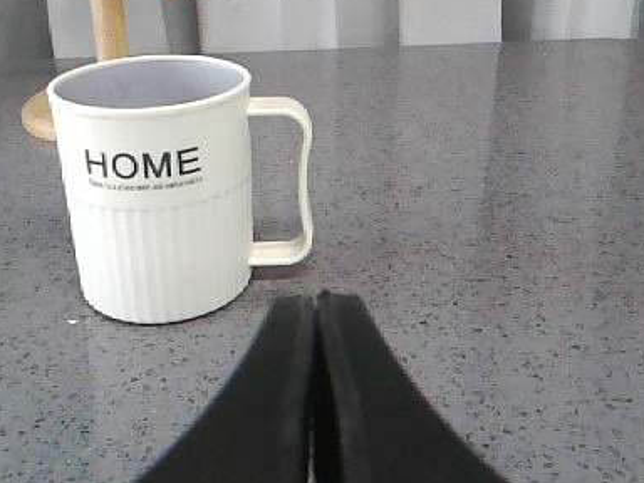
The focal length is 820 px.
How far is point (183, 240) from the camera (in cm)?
33.0
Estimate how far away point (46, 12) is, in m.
0.766
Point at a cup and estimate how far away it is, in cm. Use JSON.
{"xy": [151, 126], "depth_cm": 30.8}
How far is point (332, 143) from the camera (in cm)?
53.6
